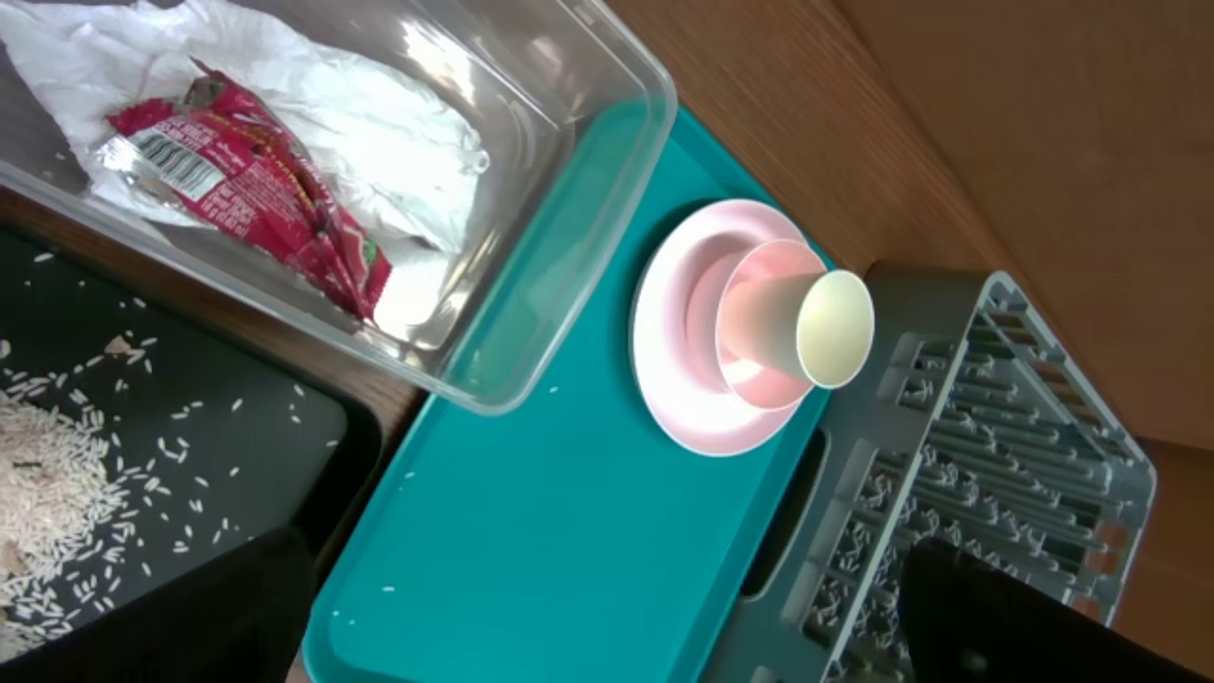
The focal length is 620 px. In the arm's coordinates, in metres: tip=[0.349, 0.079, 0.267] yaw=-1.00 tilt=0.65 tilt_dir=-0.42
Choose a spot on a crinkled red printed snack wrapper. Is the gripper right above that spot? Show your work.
Crinkled red printed snack wrapper: pixel (203, 148)
Where the gripper would land: (330, 350)
Offset right in the image: about -0.051 m
Offset up in the image: about 0.090 m
Image right, in the arm's axes = (cos(yaw), sin(yaw)) = (cos(-1.00), sin(-1.00)) = (0.540, -0.841)
Image up, in the arm's axes = (-sin(yaw), cos(yaw)) = (0.841, 0.540)
Move = offset right * image right + offset up * image up = -0.051 * (0.540, -0.841) + 0.090 * (0.841, 0.540) = (0.048, 0.091) m
Target = tip + move = (0.349, 0.079) + (0.048, 0.091) = (0.397, 0.170) m
Distance to move = sqrt(0.048^2 + 0.091^2) = 0.103 m
Lined up (within 0.02 m)? 0.103 >= 0.02, so no
